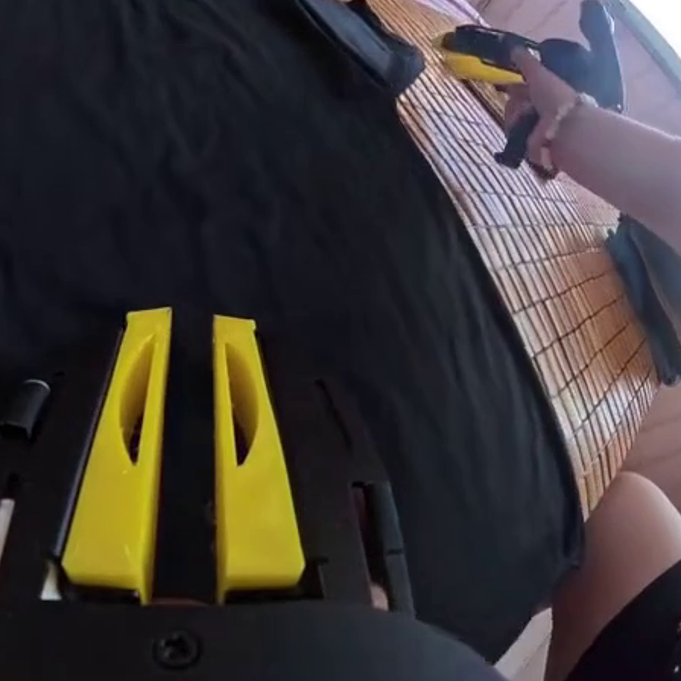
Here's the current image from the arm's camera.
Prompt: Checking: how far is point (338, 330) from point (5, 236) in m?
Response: It comes to 0.21 meters.

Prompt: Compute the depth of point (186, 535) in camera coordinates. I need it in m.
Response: It's about 0.18 meters away.

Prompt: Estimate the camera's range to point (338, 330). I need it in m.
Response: 0.28 meters or so.

